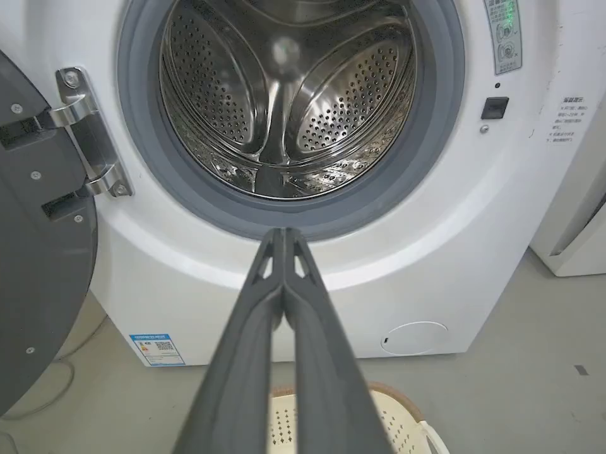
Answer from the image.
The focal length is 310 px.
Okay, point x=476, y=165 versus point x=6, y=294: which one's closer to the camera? point x=6, y=294
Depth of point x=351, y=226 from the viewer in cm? 40.4 centimetres
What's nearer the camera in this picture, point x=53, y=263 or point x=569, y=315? point x=53, y=263
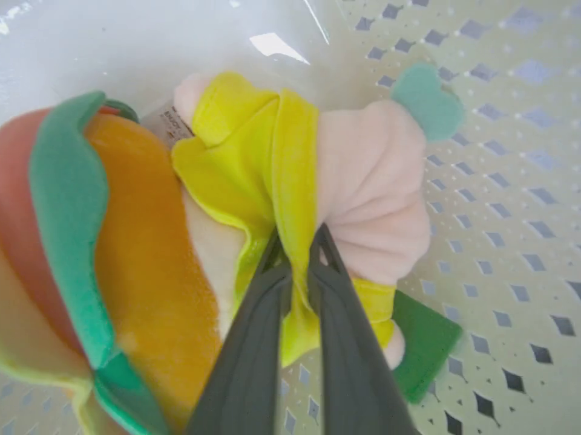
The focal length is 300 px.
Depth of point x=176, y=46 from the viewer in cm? 13.9 centimetres
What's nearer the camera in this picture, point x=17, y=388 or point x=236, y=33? point x=236, y=33
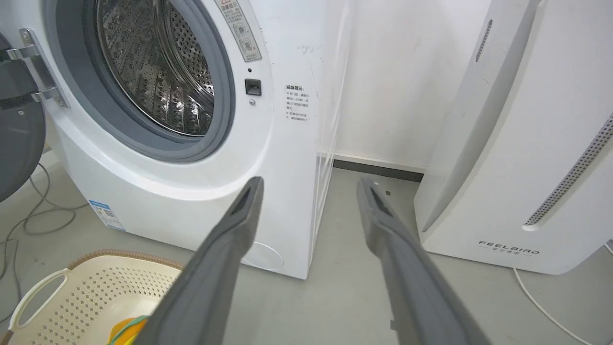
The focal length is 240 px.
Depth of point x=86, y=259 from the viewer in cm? 46.7 centimetres
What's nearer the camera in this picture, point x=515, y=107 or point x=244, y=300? point x=515, y=107
